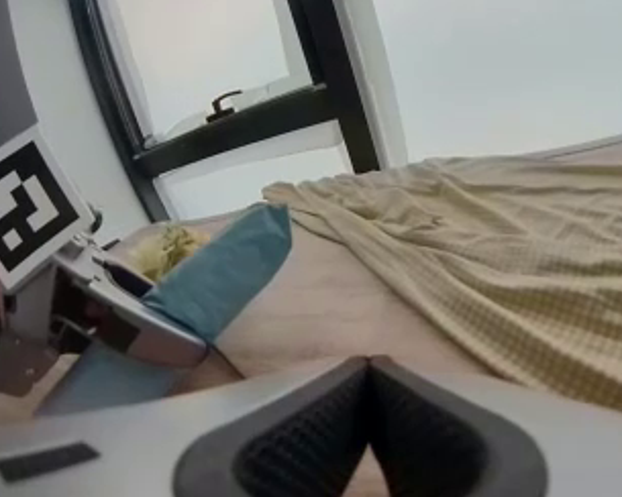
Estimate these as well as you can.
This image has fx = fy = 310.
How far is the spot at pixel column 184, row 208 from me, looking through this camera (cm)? 124.4 cm
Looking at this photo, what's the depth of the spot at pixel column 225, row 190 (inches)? 43.9 in
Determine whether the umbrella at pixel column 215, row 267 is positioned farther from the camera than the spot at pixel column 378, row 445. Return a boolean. true
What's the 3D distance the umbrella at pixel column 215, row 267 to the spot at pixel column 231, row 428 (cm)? 18.5 cm
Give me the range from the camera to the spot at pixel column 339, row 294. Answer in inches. 11.5 in
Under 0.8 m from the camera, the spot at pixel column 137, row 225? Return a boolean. false
